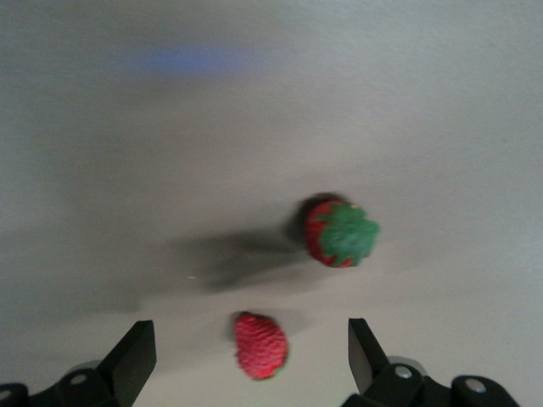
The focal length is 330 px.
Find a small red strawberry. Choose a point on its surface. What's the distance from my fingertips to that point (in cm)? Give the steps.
Where the fingertips would meet: at (252, 324), depth ~ 16.4 cm
Small red strawberry: at (260, 339), depth ~ 18.6 cm
Forward = object depth - fingertip depth = 18.6 - 16.4 = 2.2 cm
Right of the fingertips ~ 0.4 cm
Down from the fingertips ~ 1.7 cm
Straight-line distance = sqrt(forward**2 + right**2 + down**2) = sqrt(2.2**2 + 0.4**2 + 1.7**2) = 2.8 cm
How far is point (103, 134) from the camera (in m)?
0.12
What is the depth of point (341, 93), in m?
0.13
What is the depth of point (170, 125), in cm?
12.6
